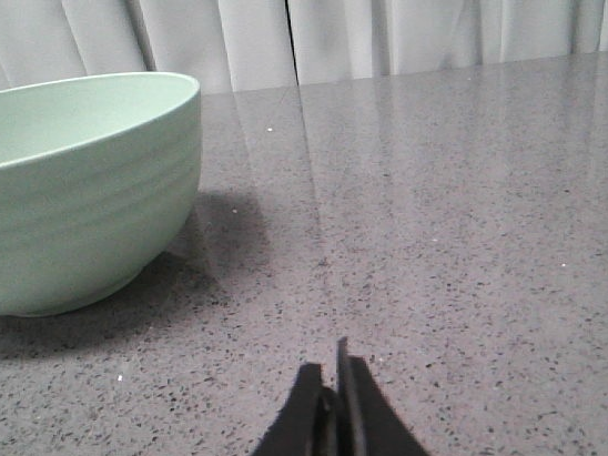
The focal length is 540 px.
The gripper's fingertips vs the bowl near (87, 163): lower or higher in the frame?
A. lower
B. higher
A
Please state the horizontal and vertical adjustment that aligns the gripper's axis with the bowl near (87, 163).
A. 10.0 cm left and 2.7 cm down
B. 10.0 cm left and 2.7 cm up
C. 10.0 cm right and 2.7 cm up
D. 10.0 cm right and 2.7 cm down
B
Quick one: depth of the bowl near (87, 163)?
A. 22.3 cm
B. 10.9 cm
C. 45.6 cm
A
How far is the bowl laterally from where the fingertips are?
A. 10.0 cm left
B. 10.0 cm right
A
